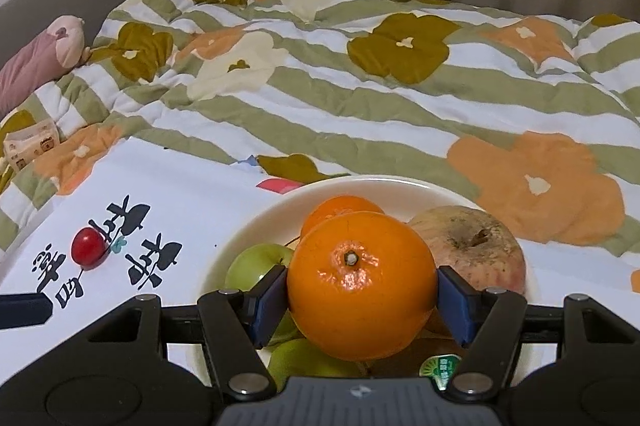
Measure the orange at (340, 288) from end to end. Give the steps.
Physical size ~ 5.0 cm
Edges: (288, 294), (436, 278)
Size in the image = sqrt((436 - 288)**2 + (294 - 278)**2) = 149 px
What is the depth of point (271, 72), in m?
0.80
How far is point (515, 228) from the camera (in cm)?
47.4
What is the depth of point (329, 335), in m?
0.12
